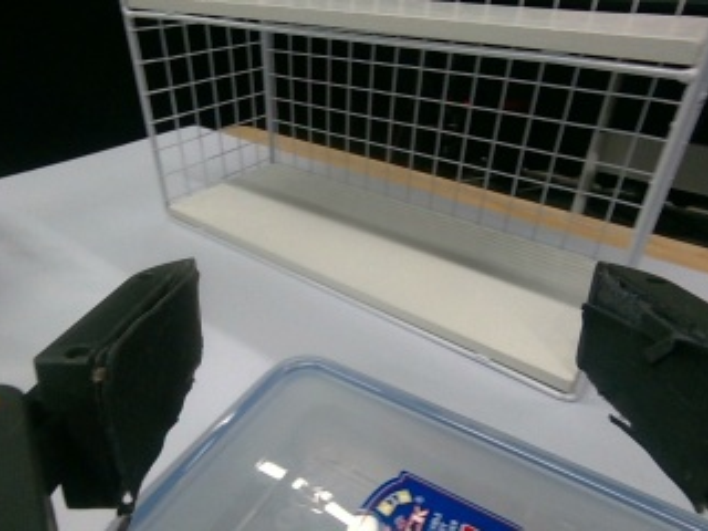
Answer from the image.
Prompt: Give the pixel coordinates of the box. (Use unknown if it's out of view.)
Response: (394, 465)

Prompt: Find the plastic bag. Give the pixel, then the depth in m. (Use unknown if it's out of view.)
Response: unknown

